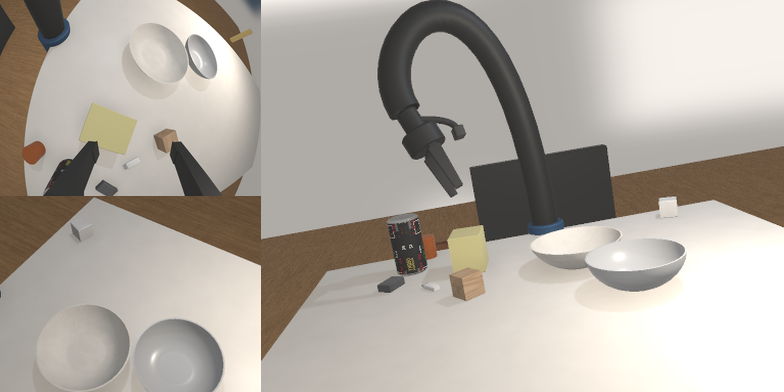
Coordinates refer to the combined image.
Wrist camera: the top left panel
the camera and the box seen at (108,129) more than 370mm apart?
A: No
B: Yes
A
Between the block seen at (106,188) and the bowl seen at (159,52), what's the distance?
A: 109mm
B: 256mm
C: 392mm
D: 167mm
C
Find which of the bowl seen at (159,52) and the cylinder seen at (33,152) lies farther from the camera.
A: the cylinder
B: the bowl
B
